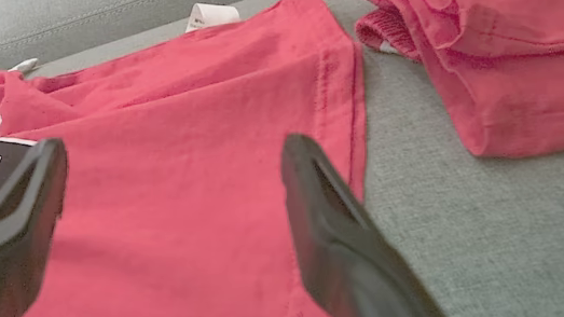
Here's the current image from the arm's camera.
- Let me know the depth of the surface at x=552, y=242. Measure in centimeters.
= 19.9
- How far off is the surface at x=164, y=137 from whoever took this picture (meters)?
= 0.248
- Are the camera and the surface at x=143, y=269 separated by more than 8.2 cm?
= Yes.
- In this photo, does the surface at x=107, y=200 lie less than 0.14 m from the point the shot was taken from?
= No.
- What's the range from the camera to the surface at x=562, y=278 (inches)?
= 7.5
